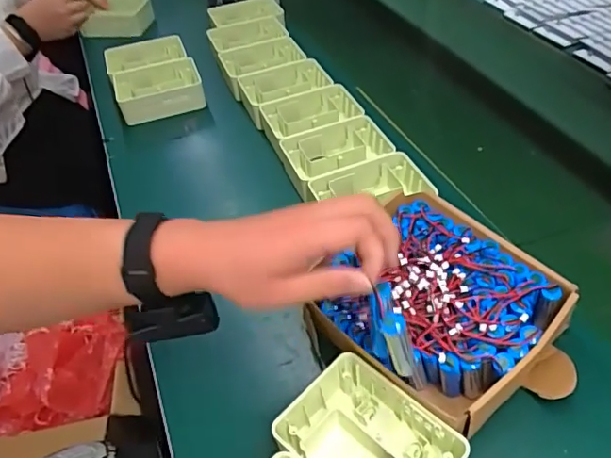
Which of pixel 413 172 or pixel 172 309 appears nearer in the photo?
pixel 172 309

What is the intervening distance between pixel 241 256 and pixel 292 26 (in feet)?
3.461

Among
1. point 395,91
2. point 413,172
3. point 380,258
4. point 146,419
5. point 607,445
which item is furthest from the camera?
point 395,91

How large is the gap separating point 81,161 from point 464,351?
3.575 feet

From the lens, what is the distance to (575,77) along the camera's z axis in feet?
3.236

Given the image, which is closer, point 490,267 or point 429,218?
point 490,267

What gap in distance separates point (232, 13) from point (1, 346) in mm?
814

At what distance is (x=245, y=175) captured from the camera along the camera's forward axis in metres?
0.854

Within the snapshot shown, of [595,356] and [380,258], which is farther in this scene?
[595,356]

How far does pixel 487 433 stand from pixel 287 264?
0.831 feet

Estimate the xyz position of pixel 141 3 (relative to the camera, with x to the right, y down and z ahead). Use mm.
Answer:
(-348, -484, 1144)

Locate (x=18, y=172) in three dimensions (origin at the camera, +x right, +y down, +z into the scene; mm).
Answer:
(-634, -126, 1215)

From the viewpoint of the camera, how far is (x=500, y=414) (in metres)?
0.492

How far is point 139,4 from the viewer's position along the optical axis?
1147 millimetres

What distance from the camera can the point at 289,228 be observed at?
0.401m

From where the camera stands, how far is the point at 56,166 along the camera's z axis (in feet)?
4.096

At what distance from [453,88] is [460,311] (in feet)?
2.382

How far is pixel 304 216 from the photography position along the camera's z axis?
1.331ft

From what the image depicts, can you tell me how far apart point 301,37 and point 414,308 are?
98.7 cm

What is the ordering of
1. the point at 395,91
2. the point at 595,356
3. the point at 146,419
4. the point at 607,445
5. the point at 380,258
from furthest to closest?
the point at 395,91, the point at 146,419, the point at 595,356, the point at 607,445, the point at 380,258

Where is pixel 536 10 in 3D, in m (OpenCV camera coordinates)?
(0.495, -0.466, 1.092)

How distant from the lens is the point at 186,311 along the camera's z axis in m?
0.448

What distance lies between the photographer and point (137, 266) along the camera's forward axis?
0.417 m
